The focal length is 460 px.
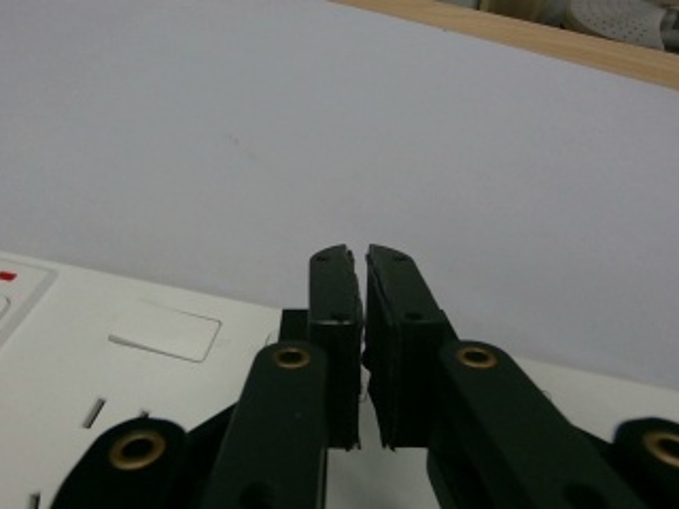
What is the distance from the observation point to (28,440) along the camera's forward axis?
107mm

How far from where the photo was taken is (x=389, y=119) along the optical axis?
0.789ft

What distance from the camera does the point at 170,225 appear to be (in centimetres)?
18.9

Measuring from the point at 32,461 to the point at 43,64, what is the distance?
281 millimetres

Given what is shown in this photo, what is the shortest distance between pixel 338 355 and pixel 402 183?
0.141 m

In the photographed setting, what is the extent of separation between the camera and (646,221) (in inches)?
7.49

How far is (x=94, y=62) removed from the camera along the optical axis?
29.0 centimetres

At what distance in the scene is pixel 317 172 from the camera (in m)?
0.212

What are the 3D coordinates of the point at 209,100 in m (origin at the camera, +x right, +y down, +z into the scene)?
(-0.074, -0.087, 0.256)

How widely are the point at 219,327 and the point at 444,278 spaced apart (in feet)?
0.277

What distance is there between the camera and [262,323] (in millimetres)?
128

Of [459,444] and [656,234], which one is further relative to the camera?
[656,234]

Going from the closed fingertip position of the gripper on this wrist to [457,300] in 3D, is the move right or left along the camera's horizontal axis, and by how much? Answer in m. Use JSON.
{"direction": "right", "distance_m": 0.038}

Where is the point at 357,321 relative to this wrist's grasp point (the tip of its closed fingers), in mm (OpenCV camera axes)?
(0, 3, -35)

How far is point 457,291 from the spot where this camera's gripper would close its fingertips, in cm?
6.6

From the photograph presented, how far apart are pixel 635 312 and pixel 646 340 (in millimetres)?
11

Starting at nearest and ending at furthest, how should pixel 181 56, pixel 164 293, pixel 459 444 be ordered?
pixel 459 444 < pixel 164 293 < pixel 181 56

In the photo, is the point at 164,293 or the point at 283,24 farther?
the point at 283,24

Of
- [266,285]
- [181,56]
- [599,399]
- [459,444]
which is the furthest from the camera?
[181,56]

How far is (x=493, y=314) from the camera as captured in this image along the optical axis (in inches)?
6.30

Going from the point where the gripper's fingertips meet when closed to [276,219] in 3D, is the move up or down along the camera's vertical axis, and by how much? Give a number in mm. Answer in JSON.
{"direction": "up", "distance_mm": 23}

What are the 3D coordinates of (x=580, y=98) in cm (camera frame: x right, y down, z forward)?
(12.8, -8.3, 25.2)

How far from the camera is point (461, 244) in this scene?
181 mm

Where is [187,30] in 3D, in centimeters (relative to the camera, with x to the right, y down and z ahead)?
(-10.7, -15.8, 31.8)

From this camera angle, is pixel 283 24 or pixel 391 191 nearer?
pixel 391 191

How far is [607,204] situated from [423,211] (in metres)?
0.077

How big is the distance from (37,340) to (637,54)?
0.385 metres
